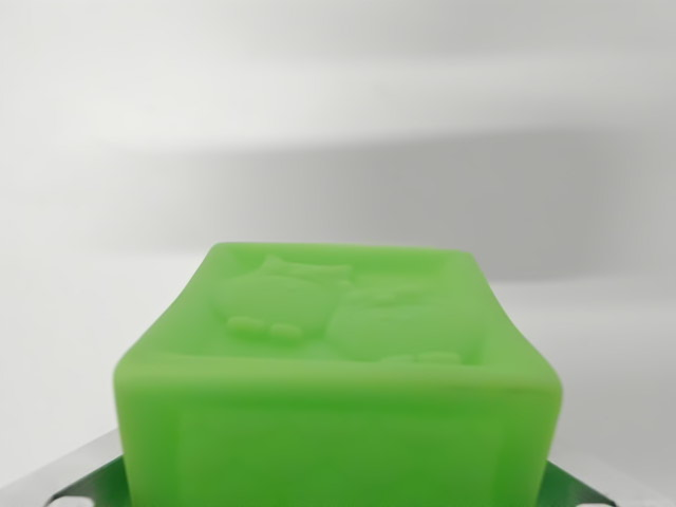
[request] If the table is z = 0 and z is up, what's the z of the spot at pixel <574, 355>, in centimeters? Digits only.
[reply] 0.0
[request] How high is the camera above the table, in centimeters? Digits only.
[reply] 21.2
